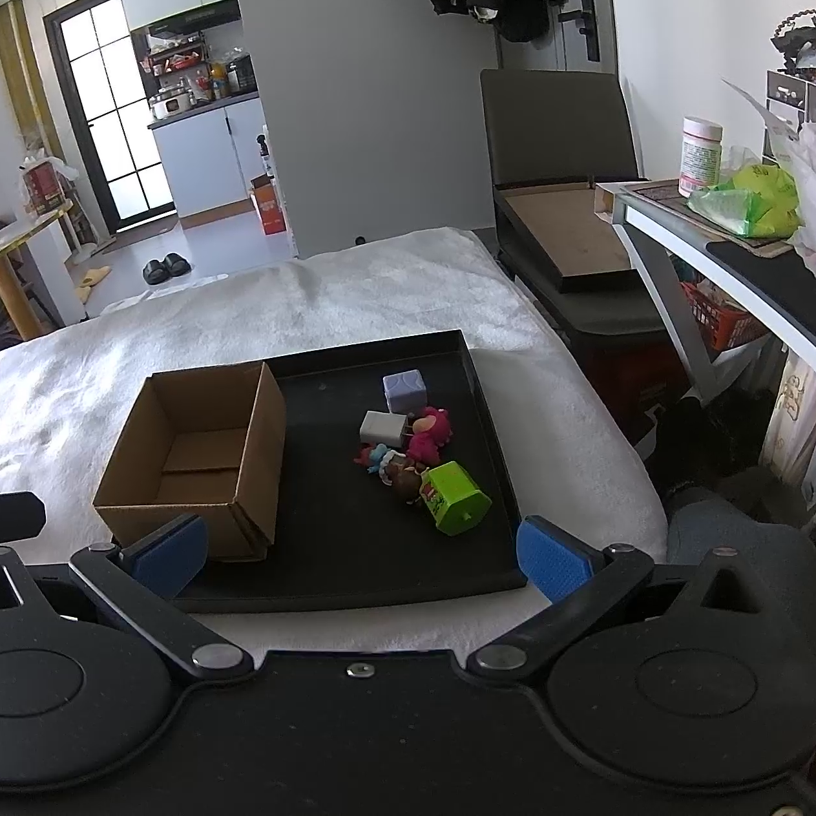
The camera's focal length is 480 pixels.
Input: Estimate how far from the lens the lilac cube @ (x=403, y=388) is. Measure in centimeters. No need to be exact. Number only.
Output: 50
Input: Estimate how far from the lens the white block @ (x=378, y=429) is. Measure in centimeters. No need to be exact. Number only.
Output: 49
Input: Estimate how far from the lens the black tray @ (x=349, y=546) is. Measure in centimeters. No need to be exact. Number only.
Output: 41
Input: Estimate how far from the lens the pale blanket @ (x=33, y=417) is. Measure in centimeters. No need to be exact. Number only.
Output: 67
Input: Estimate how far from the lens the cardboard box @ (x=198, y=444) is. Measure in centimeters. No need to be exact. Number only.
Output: 53
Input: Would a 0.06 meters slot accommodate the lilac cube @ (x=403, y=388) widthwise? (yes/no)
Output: yes
